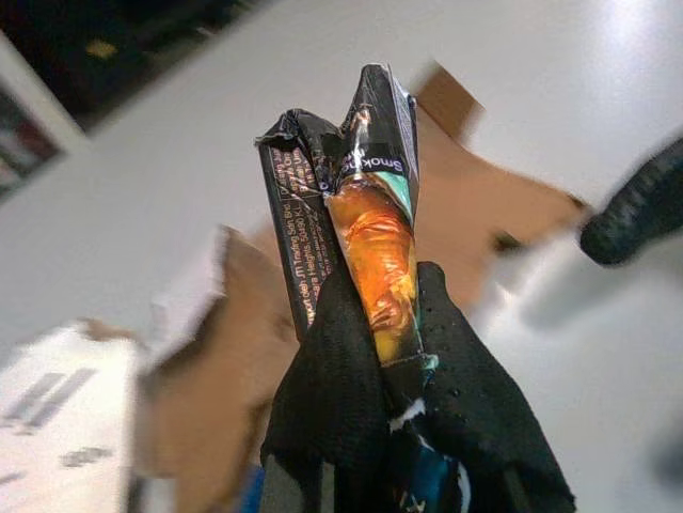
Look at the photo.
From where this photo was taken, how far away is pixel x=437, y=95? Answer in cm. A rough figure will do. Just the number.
27
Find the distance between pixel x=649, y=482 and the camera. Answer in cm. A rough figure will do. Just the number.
14
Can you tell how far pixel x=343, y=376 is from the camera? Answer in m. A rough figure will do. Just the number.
0.06
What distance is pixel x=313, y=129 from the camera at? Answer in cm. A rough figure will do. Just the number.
12
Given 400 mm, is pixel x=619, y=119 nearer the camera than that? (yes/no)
yes
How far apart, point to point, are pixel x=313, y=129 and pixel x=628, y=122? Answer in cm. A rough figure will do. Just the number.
22
